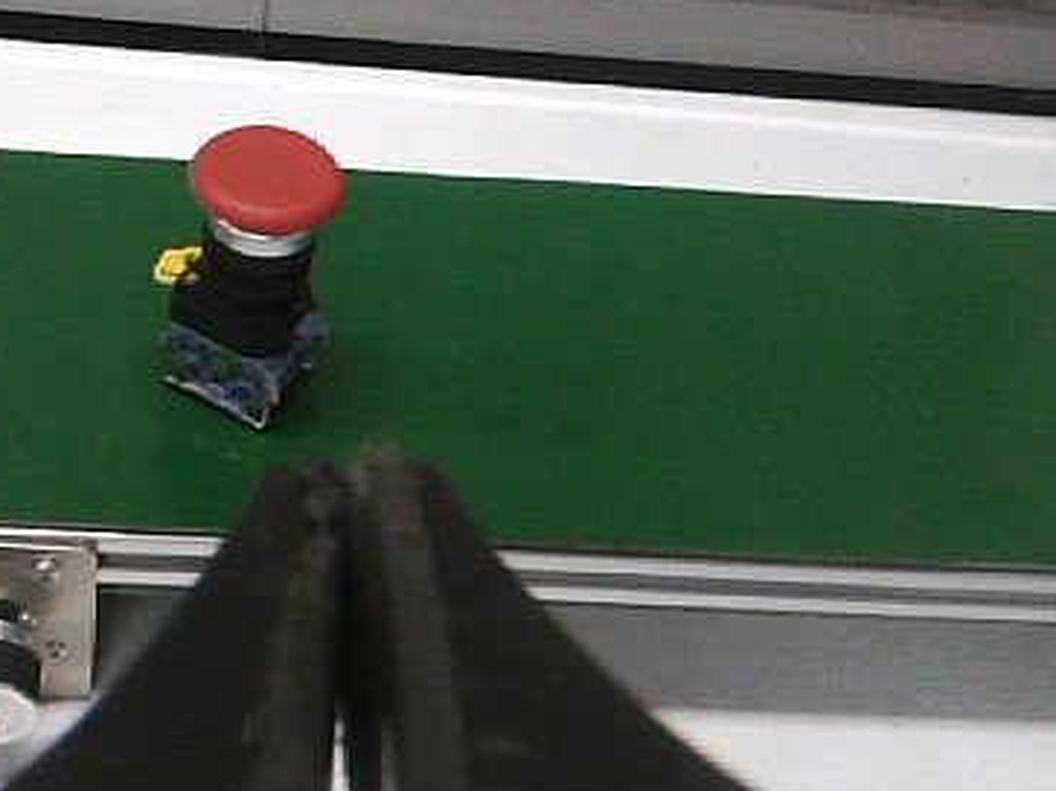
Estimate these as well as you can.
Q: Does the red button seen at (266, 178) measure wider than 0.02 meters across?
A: Yes.
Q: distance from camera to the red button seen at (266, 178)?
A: About 13.6 inches.
